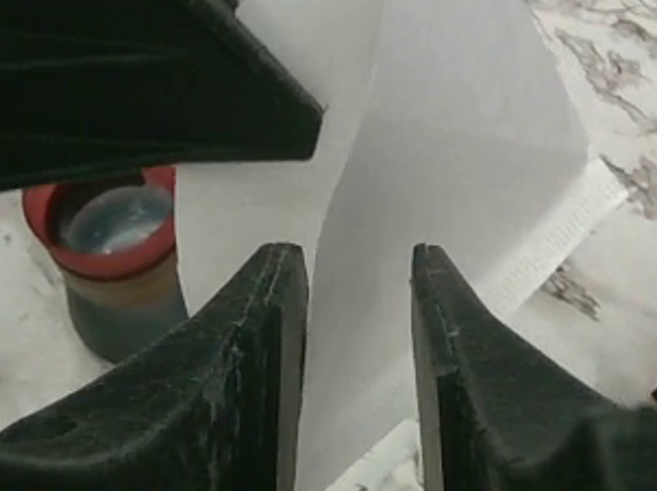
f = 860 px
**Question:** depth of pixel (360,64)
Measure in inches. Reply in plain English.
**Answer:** The camera is separated from pixel (360,64) by 6.5 inches.

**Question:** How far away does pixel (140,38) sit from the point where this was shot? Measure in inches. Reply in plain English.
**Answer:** Along the camera's viewing axis, pixel (140,38) is 6.0 inches out.

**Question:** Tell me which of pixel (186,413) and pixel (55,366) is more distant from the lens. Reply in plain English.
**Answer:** Of pixel (186,413) and pixel (55,366), the one with the larger depth is pixel (55,366).

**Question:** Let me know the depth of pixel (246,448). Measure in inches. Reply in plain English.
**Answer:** The photo places pixel (246,448) at a depth of 3.9 inches.

